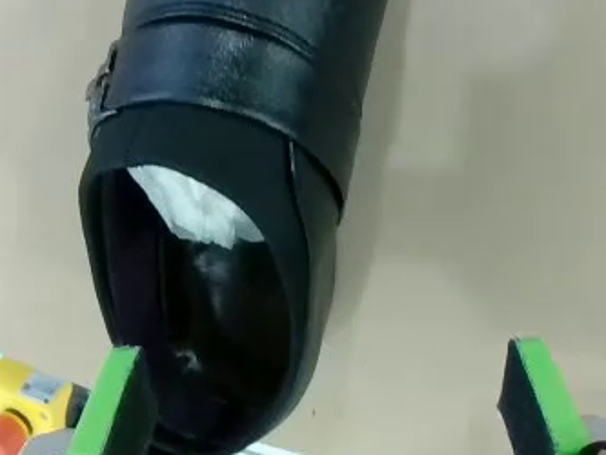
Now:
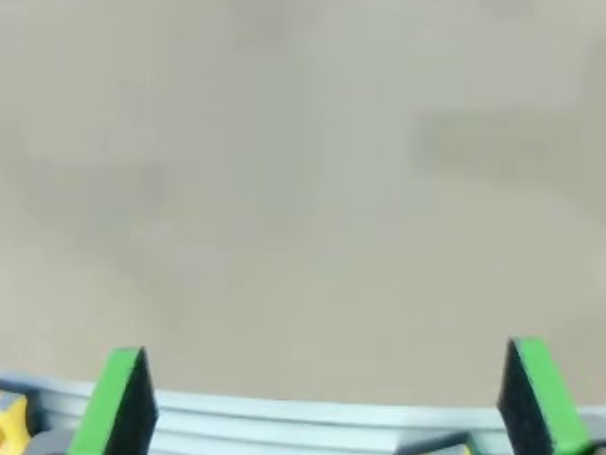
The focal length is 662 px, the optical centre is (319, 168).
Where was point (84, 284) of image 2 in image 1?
[392, 338]
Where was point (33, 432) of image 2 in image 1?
[65, 428]
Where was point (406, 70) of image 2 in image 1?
out of view
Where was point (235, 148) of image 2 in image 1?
out of view
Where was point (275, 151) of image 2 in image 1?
out of view
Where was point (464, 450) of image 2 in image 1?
out of view
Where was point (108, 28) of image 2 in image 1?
out of view
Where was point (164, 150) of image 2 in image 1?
out of view
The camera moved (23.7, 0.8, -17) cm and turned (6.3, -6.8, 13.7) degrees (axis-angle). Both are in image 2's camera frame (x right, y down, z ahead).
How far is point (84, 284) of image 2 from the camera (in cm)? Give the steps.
Match in image 1: (392, 338)
Lens distortion: too large to triangulate
Depth by eye ≈ 42.0 cm
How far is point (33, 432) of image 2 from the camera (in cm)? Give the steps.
Match in image 1: (65, 428)
Lens distortion: too large to triangulate
Depth by eye ≈ 66.7 cm
